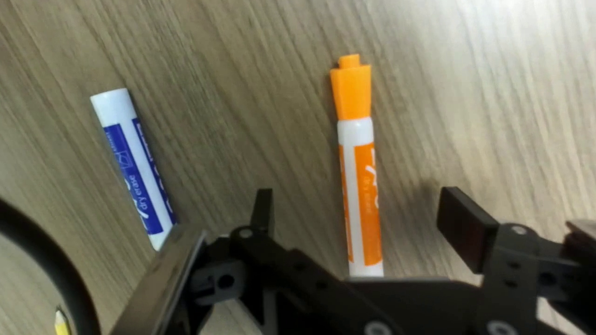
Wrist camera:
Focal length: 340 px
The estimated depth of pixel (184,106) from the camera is 7.4 inches.
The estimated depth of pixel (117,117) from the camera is 7.0 inches.
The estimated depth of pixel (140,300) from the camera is 3.4 inches.
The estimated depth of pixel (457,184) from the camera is 7.0 inches.
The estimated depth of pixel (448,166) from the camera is 6.9 inches.
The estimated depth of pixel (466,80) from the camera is 6.4 inches.
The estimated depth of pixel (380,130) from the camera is 6.9 inches.
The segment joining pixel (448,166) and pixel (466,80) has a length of 1.7 inches.
